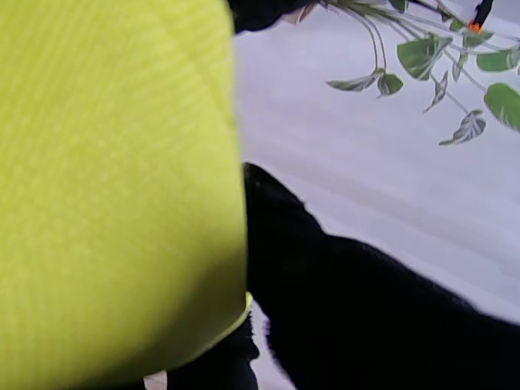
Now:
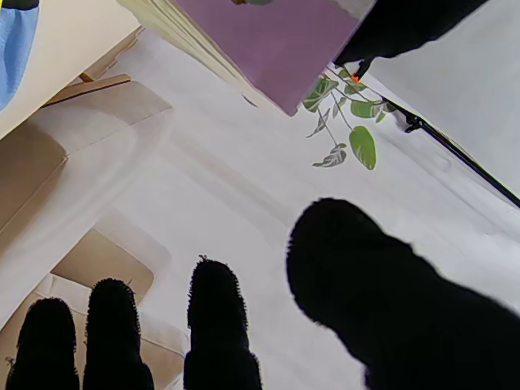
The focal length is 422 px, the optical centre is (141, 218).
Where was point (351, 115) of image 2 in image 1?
[480, 72]
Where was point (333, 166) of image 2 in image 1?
[470, 139]
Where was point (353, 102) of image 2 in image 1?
[480, 57]
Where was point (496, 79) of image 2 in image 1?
out of view
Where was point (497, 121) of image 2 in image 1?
out of view
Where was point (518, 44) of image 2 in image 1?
out of view
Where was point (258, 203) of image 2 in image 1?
[371, 207]
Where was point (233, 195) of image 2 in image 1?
[334, 202]
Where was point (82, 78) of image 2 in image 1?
hidden
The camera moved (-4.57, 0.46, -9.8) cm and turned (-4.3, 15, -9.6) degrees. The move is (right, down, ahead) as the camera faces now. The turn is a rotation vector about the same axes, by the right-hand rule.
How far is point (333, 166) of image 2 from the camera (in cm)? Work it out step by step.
In image 1: (470, 139)
Lens distortion: small
Corrected for the turn = (470, 139) rotated by (4.3, -15, 9.6) degrees = (332, 160)
Disparity in y = 160 − 166 = -6 px, too small to triangulate
Depth by eye ≈ 84.1 cm
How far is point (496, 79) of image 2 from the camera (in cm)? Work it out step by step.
In image 1: out of view, so can't triangulate
Depth by eye ≈ 86.1 cm
